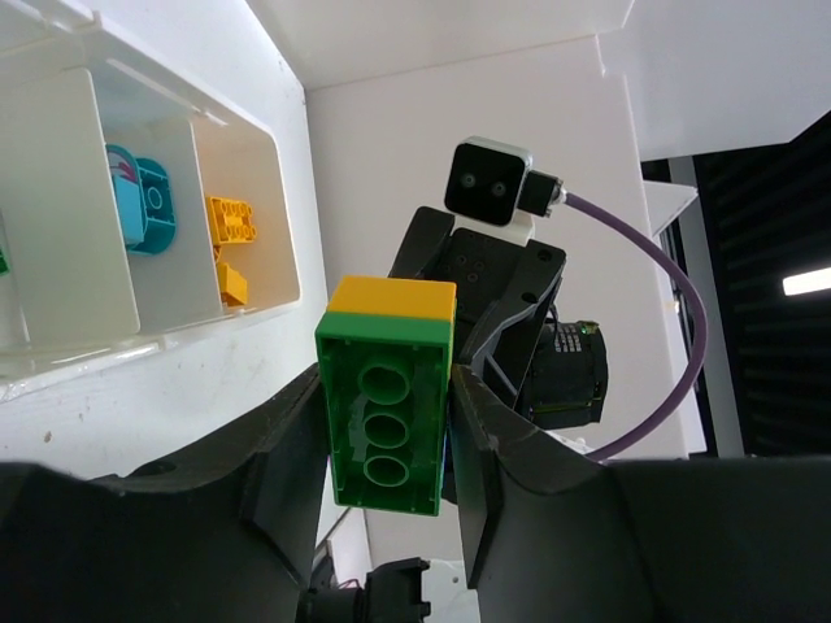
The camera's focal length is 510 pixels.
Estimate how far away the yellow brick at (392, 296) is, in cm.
13.3
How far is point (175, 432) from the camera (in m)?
0.370
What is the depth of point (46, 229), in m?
0.238
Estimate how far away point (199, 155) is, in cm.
37.5
